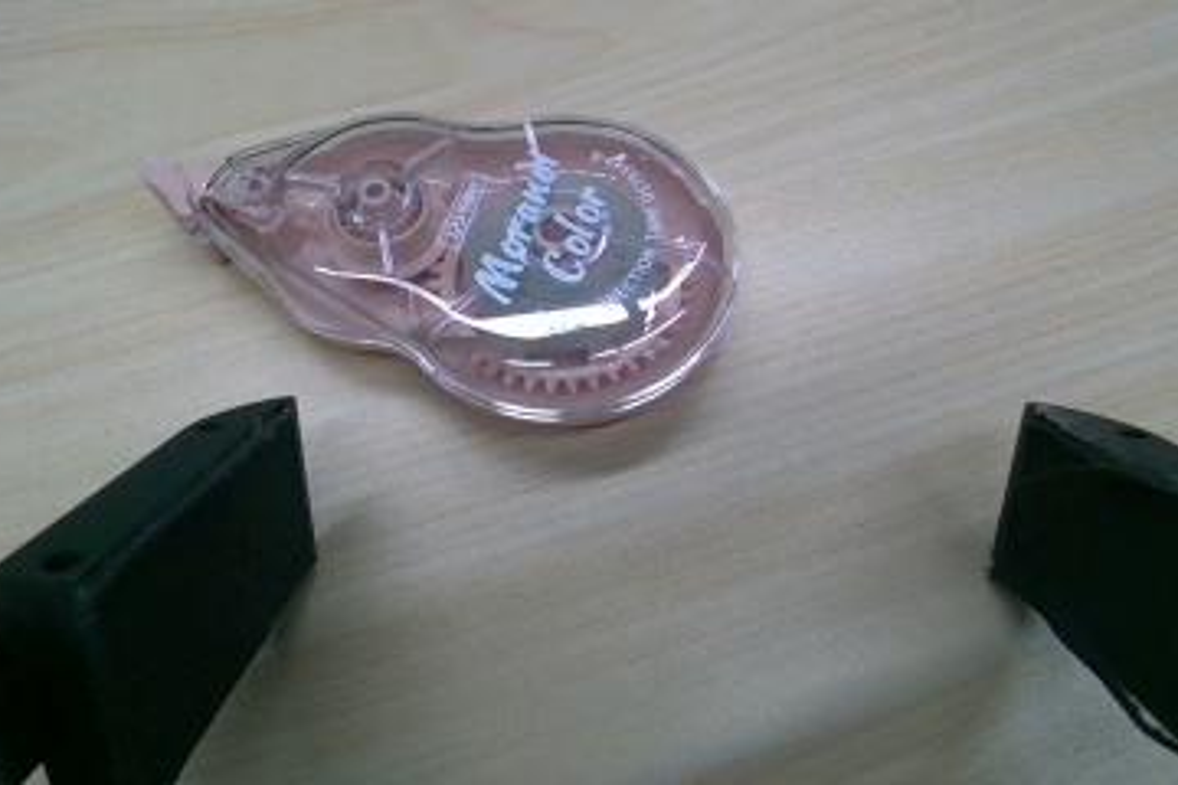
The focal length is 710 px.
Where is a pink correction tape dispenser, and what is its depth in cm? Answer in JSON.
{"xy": [469, 260], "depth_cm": 10.2}
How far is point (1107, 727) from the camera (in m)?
0.086
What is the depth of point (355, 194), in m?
0.109
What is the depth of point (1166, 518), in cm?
6.4
